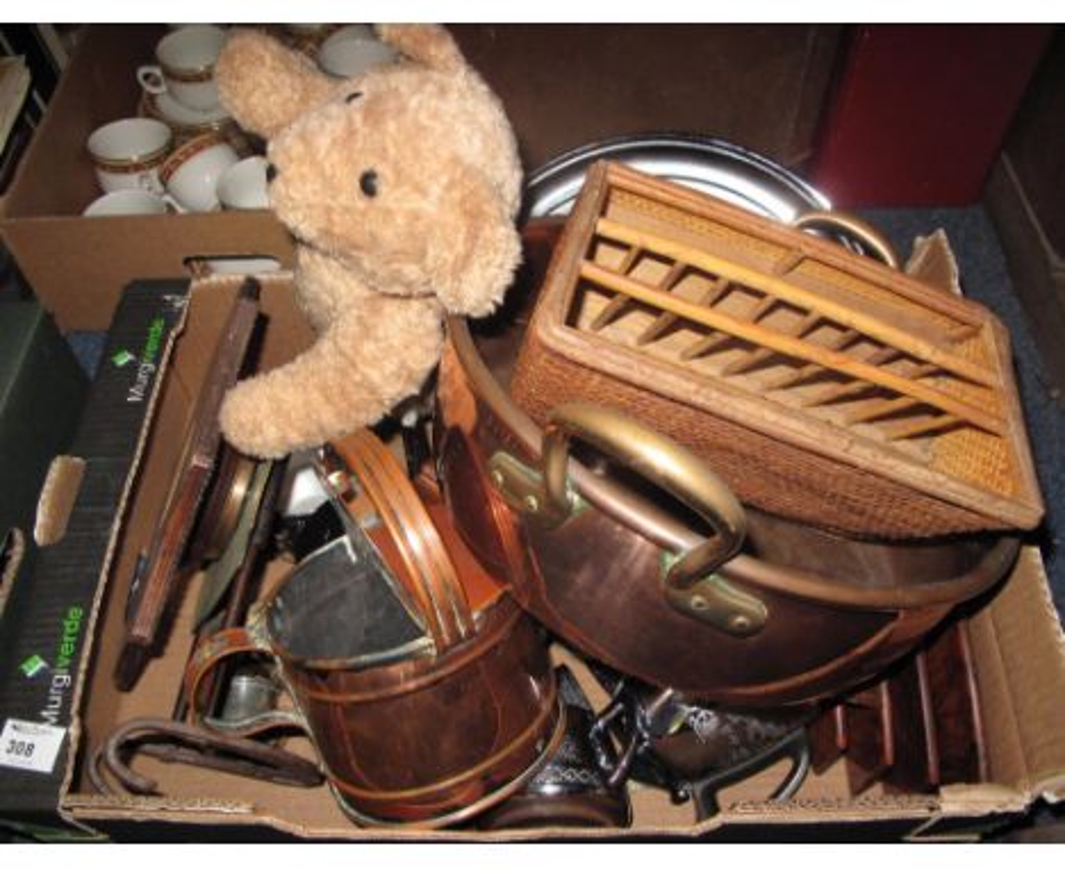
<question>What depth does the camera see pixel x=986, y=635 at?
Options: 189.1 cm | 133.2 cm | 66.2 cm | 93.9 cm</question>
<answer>93.9 cm</answer>
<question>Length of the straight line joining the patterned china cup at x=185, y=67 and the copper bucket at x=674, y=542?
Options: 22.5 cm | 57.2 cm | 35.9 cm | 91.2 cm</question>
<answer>91.2 cm</answer>
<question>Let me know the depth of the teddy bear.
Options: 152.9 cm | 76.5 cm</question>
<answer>76.5 cm</answer>
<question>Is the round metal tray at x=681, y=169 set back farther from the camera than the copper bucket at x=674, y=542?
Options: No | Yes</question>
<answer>Yes</answer>
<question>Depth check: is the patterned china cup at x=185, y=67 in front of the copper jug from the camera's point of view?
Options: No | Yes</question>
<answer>No</answer>
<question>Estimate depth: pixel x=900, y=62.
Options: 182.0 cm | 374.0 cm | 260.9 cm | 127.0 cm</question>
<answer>127.0 cm</answer>
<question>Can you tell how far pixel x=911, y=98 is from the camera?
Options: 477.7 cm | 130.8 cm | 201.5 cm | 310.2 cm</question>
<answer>130.8 cm</answer>
